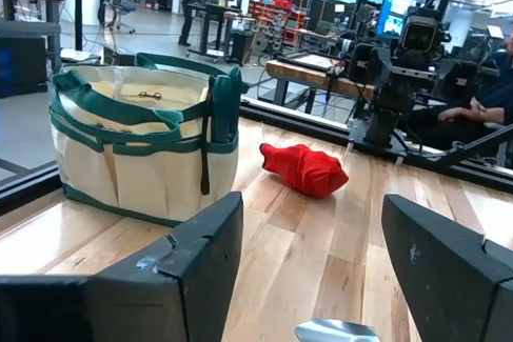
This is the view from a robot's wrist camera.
Q: What's the minimum gripper opening that fits around the bag at (144,119)? Round it. Say it as you would aloud.
A: Nineteen centimetres
Q: Along the viewing direction, how far away is the bag at (144,119)? Round it. Say it as you would aloud.
A: Thirty-one centimetres
